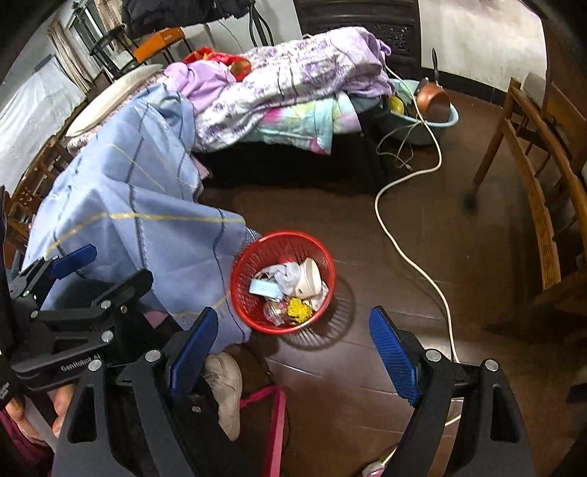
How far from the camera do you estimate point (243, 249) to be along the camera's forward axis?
454 mm

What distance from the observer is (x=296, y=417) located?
453mm

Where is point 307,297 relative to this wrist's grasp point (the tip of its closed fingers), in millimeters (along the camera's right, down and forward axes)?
(26, 61, 334)

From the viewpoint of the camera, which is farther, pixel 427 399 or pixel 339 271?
pixel 339 271

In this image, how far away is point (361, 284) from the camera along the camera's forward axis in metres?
0.565

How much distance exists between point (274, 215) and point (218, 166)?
0.341 meters

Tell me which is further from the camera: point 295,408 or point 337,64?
point 295,408

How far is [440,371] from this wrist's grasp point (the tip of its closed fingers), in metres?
0.086

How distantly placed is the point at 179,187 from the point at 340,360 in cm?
55.3

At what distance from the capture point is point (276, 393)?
0.426 metres

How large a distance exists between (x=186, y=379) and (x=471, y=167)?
98.2 cm

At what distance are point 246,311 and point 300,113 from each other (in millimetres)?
454

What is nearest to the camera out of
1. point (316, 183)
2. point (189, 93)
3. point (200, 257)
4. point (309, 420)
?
point (200, 257)

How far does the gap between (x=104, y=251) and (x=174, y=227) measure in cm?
11.8

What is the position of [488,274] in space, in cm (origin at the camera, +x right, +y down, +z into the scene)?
(55.6, 6.9, 46.8)

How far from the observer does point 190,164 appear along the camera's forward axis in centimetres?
54.1

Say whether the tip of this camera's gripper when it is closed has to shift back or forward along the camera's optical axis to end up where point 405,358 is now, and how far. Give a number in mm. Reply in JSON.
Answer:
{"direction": "back", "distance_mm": 55}

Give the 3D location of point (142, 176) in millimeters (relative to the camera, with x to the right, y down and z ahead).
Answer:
(-251, -121, 296)

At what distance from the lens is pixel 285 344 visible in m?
0.543

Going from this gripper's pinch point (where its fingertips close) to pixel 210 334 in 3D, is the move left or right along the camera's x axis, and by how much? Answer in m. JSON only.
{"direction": "left", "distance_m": 0.044}

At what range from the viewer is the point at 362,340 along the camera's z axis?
0.503 meters

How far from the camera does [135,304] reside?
0.115 m

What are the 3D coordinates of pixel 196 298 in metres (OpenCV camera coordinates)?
(-0.150, 0.074, 0.318)

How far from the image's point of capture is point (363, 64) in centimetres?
33.6

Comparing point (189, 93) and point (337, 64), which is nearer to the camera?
point (337, 64)

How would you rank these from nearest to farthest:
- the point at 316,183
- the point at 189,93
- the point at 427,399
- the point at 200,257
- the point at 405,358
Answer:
the point at 427,399 → the point at 405,358 → the point at 200,257 → the point at 189,93 → the point at 316,183

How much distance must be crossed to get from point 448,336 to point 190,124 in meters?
0.894
